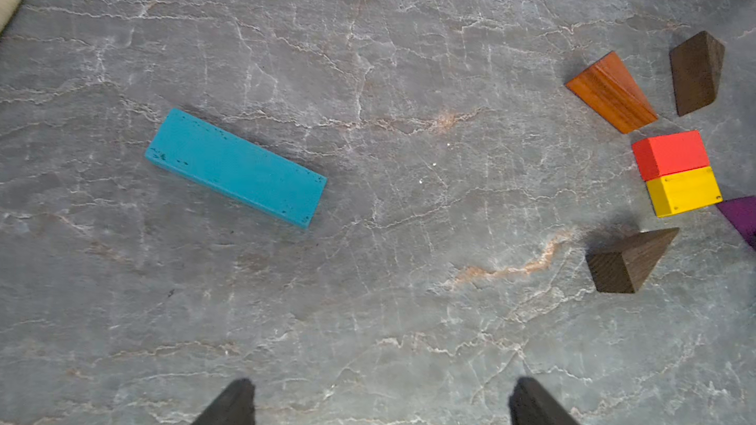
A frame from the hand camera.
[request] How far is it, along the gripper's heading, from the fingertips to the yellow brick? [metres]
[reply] Around 0.186m
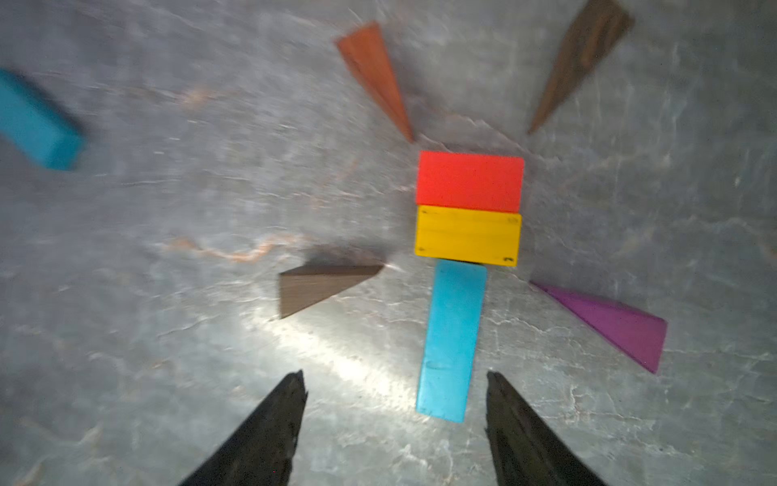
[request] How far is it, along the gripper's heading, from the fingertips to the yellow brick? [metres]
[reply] Around 0.081m
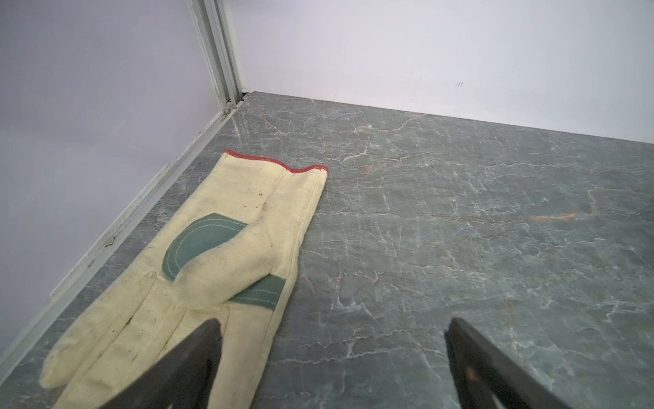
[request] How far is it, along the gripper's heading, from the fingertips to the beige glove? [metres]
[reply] Around 0.071m
